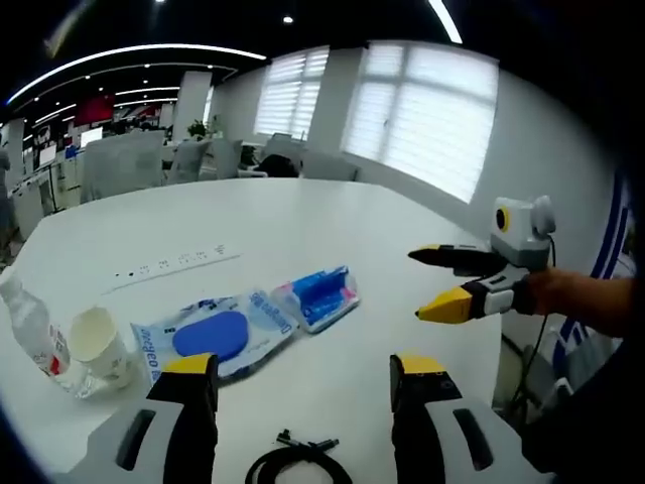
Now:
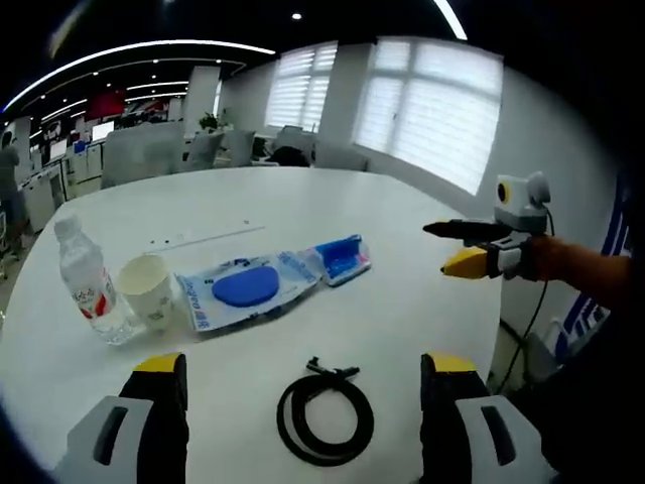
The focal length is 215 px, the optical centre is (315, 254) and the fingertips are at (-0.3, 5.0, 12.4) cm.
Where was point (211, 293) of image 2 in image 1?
[171, 346]
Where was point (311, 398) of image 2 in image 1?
[283, 471]
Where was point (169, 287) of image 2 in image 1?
[122, 345]
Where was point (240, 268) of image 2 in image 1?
[205, 313]
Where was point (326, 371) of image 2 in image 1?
[299, 444]
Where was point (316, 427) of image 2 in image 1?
out of view
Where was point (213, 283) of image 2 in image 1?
[174, 333]
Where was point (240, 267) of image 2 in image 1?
[205, 311]
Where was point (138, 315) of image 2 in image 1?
[96, 372]
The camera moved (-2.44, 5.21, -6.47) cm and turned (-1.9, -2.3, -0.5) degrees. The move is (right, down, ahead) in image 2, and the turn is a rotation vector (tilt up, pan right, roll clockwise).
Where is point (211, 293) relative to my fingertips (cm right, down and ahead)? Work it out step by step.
Same point in image 1: (171, 346)
Lens distortion: too large to triangulate
Estimated depth ~ 29.6 cm
Right of the camera ~ -15.8 cm
Down from the camera ~ 6.0 cm
Offset = (right, down, depth) - fingertips = (-15.8, 6.0, 29.6) - (-0.3, 5.0, 12.4) = (-15.5, 1.0, 17.2) cm
Between the fingers? no
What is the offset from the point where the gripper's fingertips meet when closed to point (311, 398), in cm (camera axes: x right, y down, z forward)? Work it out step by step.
Same point in image 1: (283, 471)
Lens distortion: too large to triangulate
Estimated depth ~ 20.9 cm
Right of the camera ~ -0.4 cm
Down from the camera ~ 16.8 cm
Offset = (right, down, depth) - fingertips = (-0.4, 16.8, 20.9) - (-0.3, 5.0, 12.4) = (-0.1, 11.8, 8.5) cm
Between the fingers? no
